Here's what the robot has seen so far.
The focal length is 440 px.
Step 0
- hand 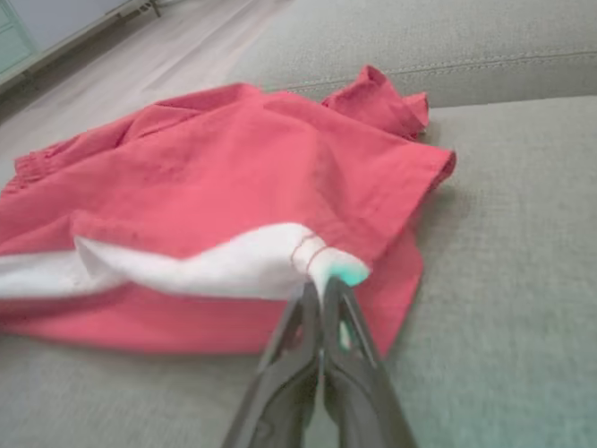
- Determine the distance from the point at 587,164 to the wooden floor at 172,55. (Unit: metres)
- roughly 2.25 meters
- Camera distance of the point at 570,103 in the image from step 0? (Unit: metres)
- 0.25 meters.
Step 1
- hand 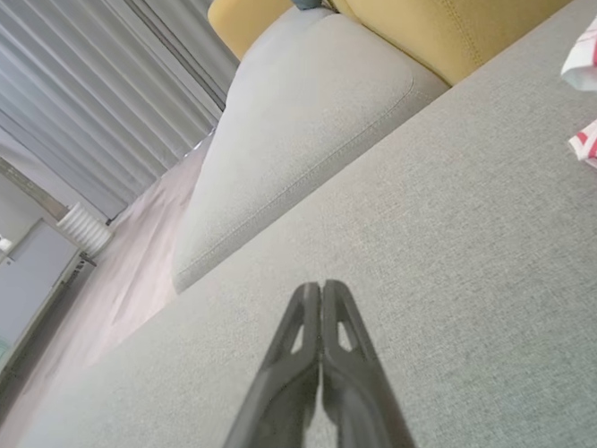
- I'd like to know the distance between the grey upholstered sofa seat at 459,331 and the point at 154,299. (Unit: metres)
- About 1.81 meters apart.
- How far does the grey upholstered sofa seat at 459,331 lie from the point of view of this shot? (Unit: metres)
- It's about 0.22 meters away.
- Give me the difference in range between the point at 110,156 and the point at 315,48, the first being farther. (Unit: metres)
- The point at 110,156 is 2.92 meters farther back.
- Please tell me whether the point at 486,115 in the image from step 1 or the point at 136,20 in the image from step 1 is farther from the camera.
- The point at 136,20 in the image from step 1 is further.
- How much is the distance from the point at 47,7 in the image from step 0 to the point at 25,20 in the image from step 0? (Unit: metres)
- Looks like 0.15 meters.
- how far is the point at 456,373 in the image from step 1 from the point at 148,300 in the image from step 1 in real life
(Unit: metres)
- My estimate is 1.86 meters.
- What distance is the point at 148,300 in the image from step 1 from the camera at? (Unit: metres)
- About 1.90 meters.
